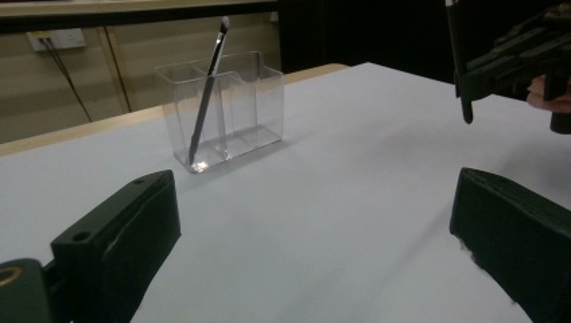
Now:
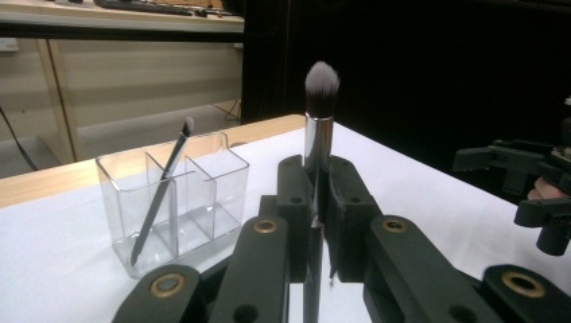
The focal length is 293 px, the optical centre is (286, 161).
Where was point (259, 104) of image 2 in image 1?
hidden
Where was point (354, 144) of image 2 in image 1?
[394, 79]
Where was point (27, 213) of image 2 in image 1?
[107, 137]
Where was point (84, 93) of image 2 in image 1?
[140, 80]
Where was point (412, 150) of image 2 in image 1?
hidden
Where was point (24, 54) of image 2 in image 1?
[91, 48]
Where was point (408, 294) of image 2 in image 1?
on the gripper
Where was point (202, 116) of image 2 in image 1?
hidden
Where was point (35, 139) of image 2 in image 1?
hidden
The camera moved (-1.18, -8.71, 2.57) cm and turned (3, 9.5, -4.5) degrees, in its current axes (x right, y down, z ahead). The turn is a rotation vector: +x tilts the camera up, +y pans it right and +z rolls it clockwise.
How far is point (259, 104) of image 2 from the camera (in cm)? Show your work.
Same point in image 1: hidden, so can't triangulate
Depth ≈ 156.1 cm
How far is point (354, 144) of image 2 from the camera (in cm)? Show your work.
Same point in image 1: (394, 79)
Lens distortion: small
Without the rotation = (394, 79) rotated by (-3, -9.5, 4.5) degrees = (346, 105)
Parallax in y = 105 − 144 = -39 px
Pixels from centre = 105 − 161 = -56 px
Depth = (focal length × move down − pixels from centre × move ahead) ÷ parallax = (293 × (-8.71) − (-56) × 2.57) ÷ (-39) = (-2552.03 − (-143.92)) ÷ (-39) = -2408.11 ÷ (-39) = 61.7 cm
